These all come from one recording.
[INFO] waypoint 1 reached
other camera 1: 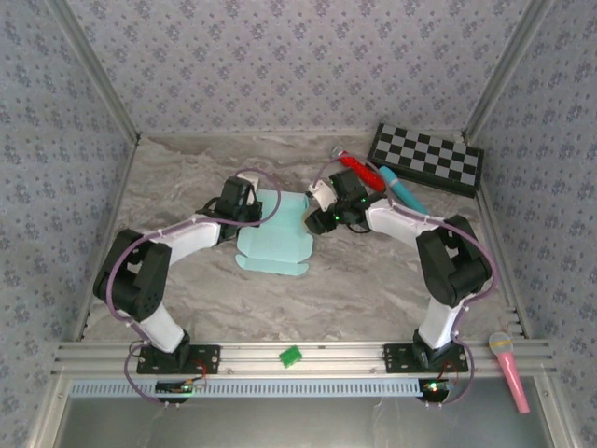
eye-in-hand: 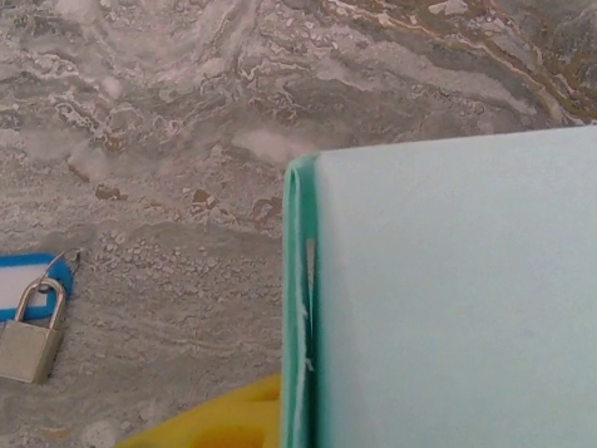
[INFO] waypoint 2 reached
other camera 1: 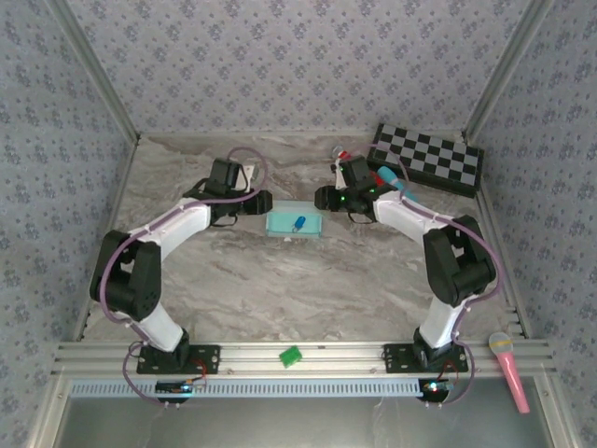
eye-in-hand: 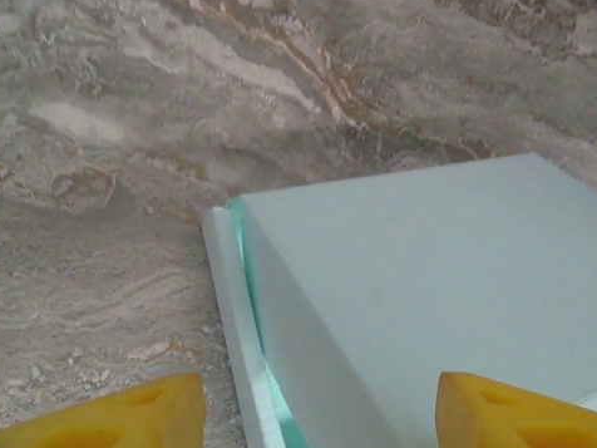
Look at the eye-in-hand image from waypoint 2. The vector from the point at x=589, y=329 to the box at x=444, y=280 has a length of 1.7 inches.
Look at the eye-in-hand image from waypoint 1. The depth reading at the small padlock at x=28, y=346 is 6.2 inches.
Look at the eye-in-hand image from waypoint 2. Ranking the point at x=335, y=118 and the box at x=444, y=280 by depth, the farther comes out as the point at x=335, y=118.
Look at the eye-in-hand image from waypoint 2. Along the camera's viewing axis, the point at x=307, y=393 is 5.7 inches out.
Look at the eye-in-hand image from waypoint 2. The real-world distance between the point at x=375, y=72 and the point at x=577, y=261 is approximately 5.2 inches.
